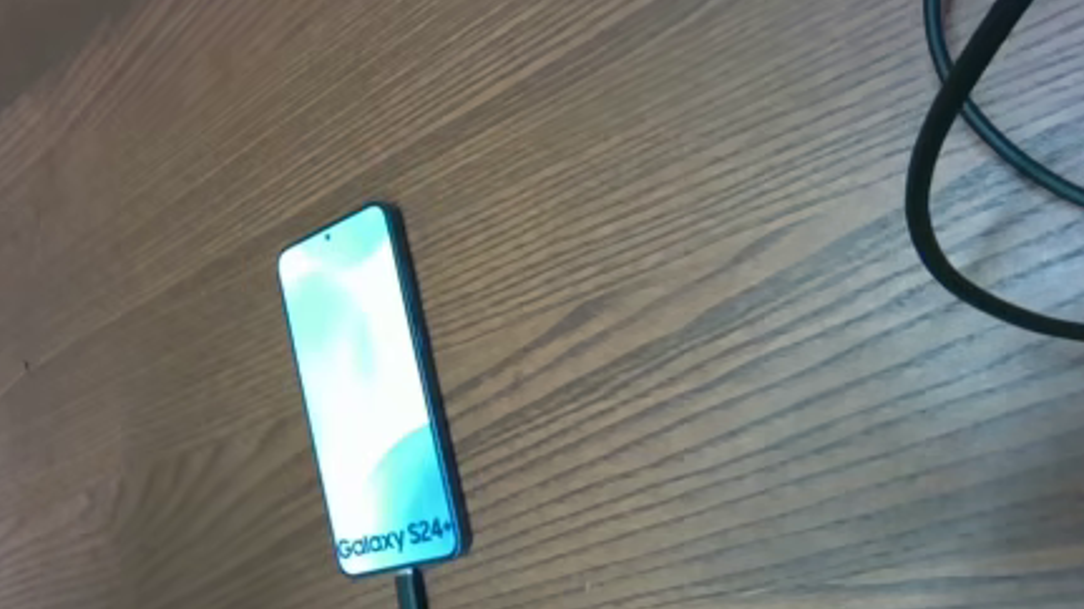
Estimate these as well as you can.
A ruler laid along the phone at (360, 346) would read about 6.2 in.
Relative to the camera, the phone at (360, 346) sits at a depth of 14.3 in.
